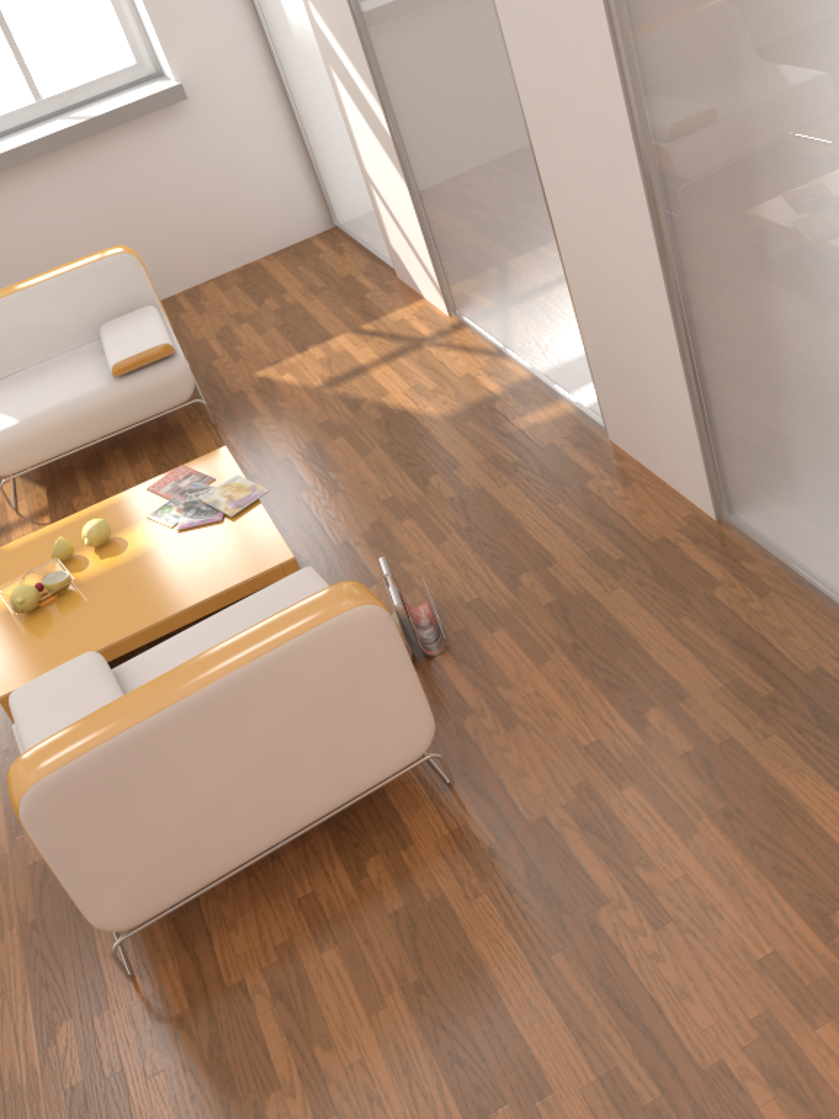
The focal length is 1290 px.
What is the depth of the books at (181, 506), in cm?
464.4
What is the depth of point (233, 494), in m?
4.58
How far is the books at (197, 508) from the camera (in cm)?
457.5
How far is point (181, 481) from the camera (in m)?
4.78
